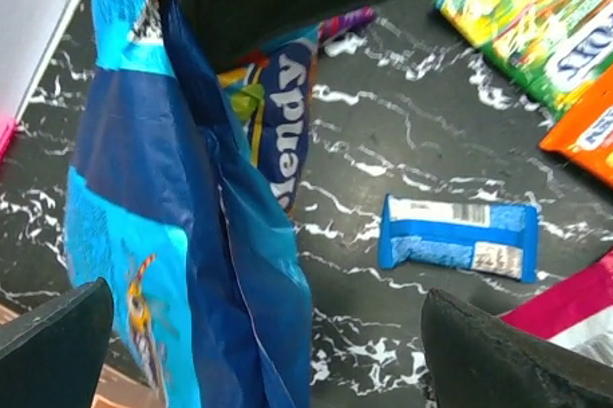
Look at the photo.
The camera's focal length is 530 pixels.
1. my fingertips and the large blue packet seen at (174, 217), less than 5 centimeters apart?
Yes
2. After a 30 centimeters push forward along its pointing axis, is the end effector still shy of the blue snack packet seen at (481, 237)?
No
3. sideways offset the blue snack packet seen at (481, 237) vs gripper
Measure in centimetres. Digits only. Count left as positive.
-17.1
